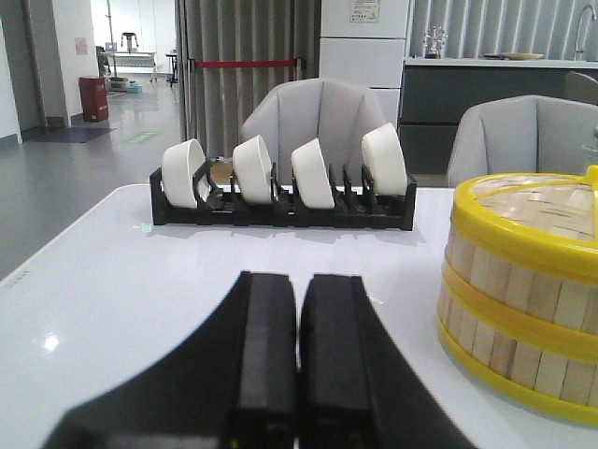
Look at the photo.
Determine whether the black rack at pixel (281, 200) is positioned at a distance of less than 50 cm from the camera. no
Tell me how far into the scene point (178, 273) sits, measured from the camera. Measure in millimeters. 569 mm
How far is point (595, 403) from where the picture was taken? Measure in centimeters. 34.4 cm
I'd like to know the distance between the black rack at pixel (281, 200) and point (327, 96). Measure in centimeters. 90.7 cm
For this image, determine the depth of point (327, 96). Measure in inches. 62.0 in
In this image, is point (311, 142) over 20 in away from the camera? yes
